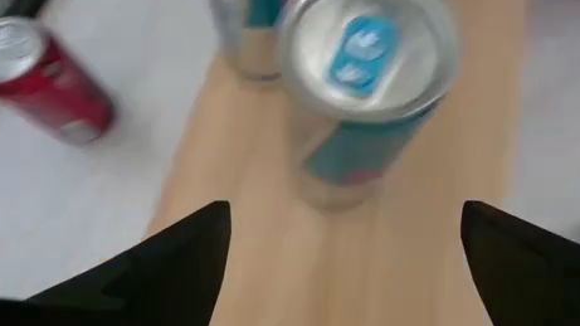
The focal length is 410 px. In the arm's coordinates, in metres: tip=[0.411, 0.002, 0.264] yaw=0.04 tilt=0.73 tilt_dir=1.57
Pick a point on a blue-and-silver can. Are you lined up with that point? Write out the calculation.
Blue-and-silver can: pixel (365, 79)
Where the gripper would land if it went straight down: (317, 263)
Offset right in the picture ≈ 0.006 m
Offset up in the picture ≈ 0.034 m
Picture right, in the arm's axes = (cos(yaw), sin(yaw)) = (cos(0.04), sin(0.04)) = (0.999, 0.040)
Picture up, in the arm's axes = (-sin(yaw), cos(yaw)) = (-0.040, 0.999)
Move = offset right × picture right + offset up × picture up = 0.006 × (0.999, 0.040) + 0.034 × (-0.040, 0.999) = (0.005, 0.034) m
New position = tip + move = (0.411, 0.002) + (0.005, 0.034) = (0.416, 0.036) m
Length of the move = √(0.005² + 0.034²) = 0.034 m
Lined up (within 0.02 m)? 0.034 ≥ 0.02, so no
